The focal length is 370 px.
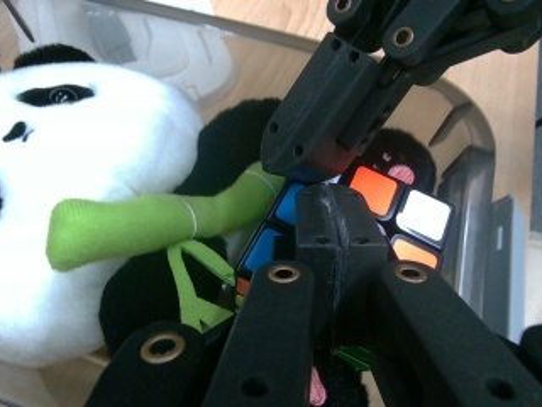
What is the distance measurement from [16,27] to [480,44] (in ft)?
0.671

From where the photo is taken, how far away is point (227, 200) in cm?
13.4

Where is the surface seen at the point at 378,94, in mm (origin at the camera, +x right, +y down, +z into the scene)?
(28, -28, 94)

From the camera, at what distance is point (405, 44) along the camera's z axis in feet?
0.272

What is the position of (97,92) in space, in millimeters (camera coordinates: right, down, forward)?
(-73, -47, 158)

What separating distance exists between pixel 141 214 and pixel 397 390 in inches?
3.19

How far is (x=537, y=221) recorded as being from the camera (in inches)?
31.34

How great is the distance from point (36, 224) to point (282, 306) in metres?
0.103

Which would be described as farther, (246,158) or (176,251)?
(246,158)

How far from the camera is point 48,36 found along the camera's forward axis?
189 millimetres

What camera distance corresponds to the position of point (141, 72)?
17.6cm

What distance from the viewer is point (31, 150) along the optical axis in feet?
0.429

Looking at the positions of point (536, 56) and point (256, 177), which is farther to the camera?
point (536, 56)

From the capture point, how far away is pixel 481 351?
0.048 metres

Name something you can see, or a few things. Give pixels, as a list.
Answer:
- plush panda [41,221]

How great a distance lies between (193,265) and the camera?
0.117 meters

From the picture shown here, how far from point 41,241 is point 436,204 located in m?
0.122

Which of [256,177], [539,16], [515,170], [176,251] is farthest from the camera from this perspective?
[515,170]
